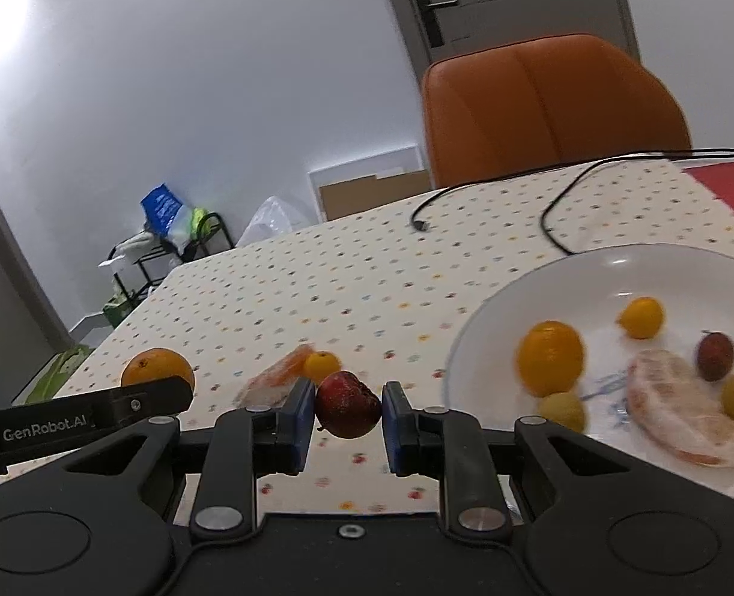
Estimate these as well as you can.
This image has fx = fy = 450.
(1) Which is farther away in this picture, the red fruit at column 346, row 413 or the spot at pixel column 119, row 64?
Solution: The spot at pixel column 119, row 64
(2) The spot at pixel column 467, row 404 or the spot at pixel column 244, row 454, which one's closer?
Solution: The spot at pixel column 244, row 454
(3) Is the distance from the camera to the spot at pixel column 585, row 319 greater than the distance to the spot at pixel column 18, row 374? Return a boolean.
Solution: False
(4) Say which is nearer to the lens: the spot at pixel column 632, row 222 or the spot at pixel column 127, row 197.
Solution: The spot at pixel column 632, row 222
